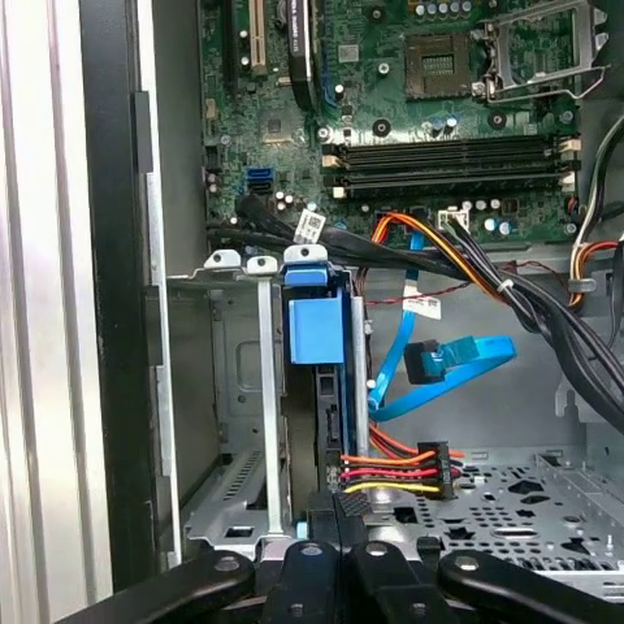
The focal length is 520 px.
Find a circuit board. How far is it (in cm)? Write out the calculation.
Position in the image: (401, 61)
Edges: (204, 122), (576, 122)
Size in pixels = 576 - 204 = 372 px
Real size ≈ 24.4 cm
Distance from the camera = focal length · real size / size in pixels = 520 · 24.4 / 372 = 34.1 cm
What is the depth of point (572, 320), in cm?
26.7
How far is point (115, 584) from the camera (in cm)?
20.2
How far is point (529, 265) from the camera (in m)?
0.339
